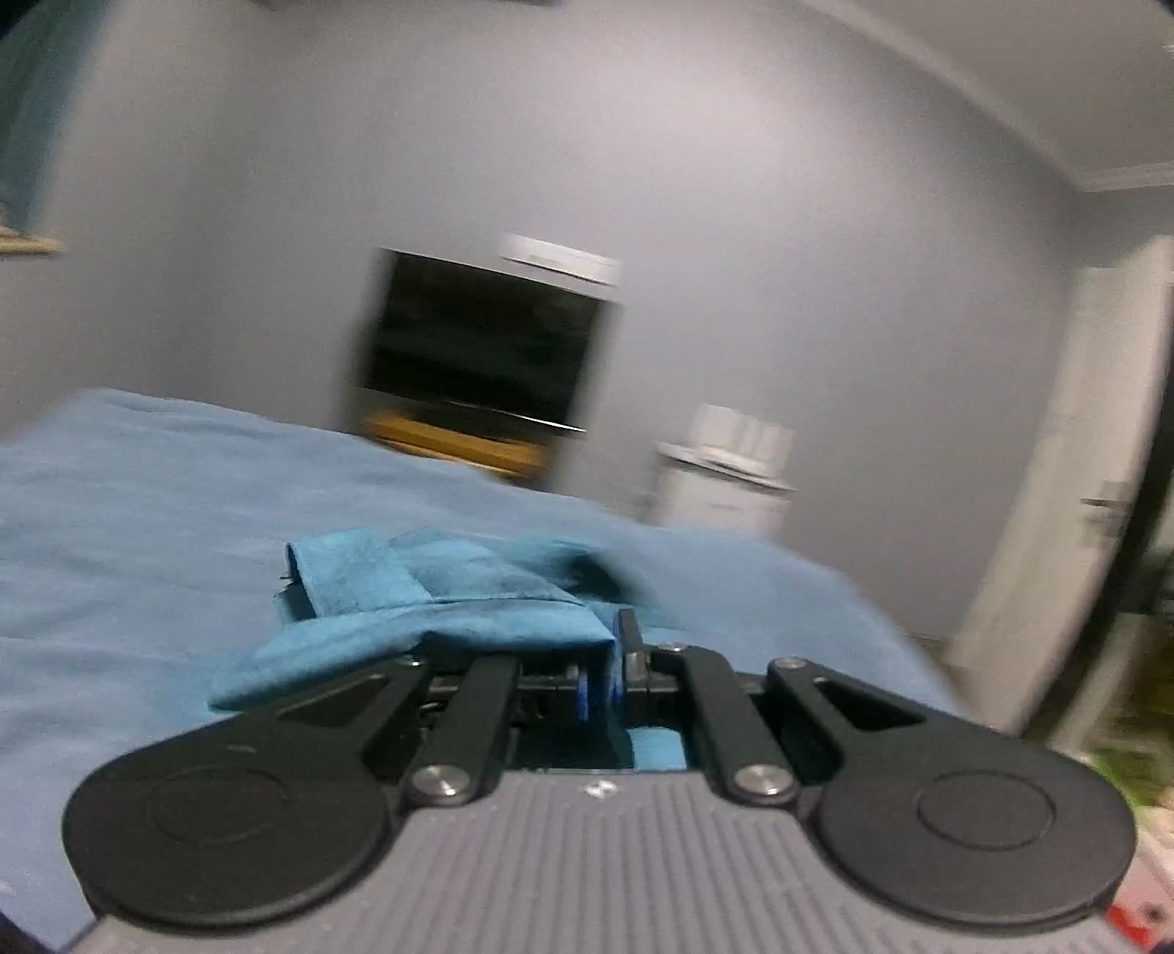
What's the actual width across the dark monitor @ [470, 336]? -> roughly 0.44 m
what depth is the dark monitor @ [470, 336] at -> roughly 1.67 m
